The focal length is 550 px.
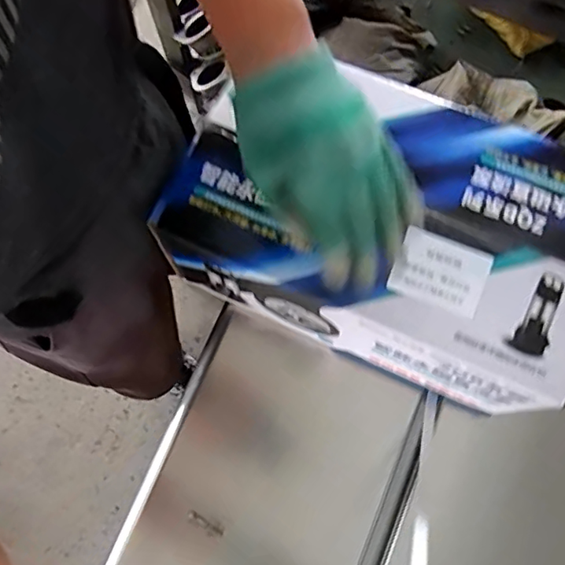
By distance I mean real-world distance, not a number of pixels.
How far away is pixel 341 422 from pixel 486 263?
688mm

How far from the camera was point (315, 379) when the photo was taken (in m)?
1.131

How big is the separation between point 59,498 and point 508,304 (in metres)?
1.171

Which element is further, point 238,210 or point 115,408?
point 115,408

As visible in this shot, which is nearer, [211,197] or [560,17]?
[211,197]

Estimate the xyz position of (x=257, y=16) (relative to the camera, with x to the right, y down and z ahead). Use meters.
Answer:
(-0.016, -0.167, 0.354)

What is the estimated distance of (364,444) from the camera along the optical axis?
107.1 centimetres

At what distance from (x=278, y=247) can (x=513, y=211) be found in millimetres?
214

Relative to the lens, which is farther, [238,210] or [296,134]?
[238,210]

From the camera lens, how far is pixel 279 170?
365 millimetres

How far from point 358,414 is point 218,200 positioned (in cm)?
71.1

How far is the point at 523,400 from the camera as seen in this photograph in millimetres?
489

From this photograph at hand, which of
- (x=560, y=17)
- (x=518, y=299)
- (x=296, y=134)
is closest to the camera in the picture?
(x=296, y=134)

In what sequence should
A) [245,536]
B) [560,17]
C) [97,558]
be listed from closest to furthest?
[560,17] → [245,536] → [97,558]

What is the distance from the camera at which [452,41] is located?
167.0cm

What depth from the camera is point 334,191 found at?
1.173 ft

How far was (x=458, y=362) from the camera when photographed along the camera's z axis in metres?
0.476

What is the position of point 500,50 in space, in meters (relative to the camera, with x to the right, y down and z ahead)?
(0.630, -0.666, 1.622)

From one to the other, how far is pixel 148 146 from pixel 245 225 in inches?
4.29

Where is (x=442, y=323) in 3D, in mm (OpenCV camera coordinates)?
(139, 36, 475)

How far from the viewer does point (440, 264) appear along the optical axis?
1.602ft

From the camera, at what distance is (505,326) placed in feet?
1.553

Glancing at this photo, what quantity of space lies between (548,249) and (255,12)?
321 millimetres
